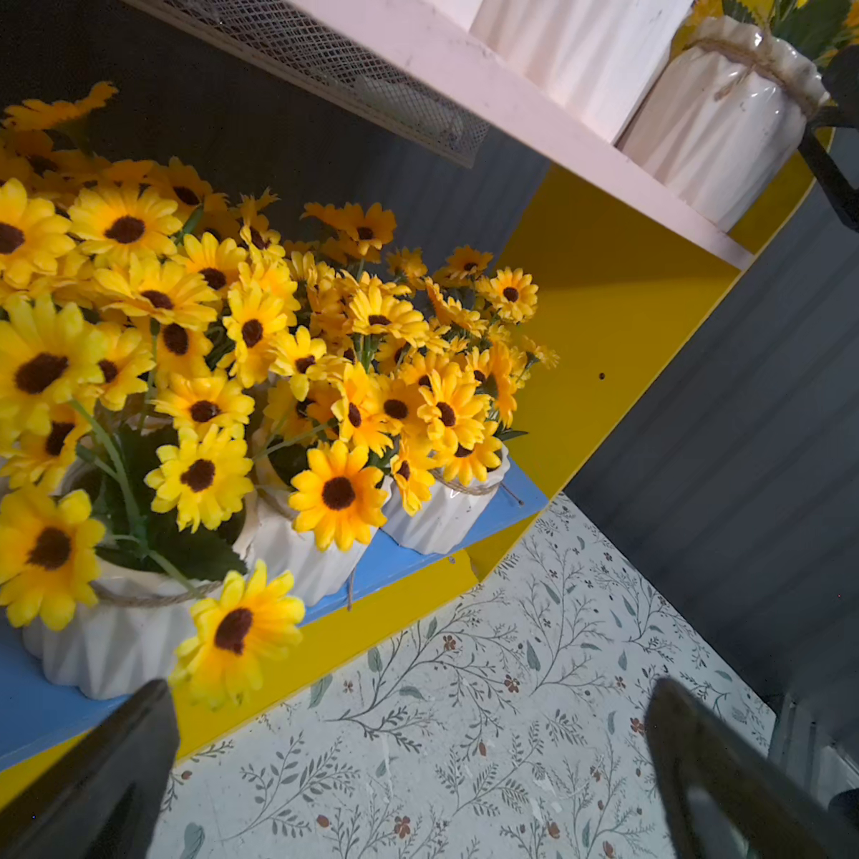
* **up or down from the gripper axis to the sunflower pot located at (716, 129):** up
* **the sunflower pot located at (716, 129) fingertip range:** 0.323 m
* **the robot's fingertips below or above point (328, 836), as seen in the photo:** above
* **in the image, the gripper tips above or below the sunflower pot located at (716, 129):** below
